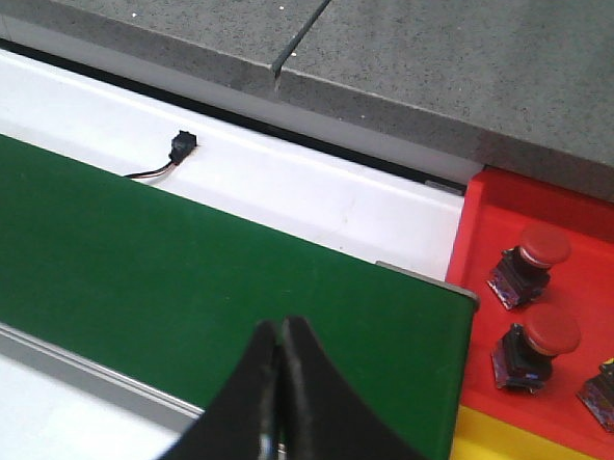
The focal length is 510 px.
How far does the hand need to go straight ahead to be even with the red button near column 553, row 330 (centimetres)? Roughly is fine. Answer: 20
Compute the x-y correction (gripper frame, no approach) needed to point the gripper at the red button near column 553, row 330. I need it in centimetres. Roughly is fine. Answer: 18 to the right, then 12 down
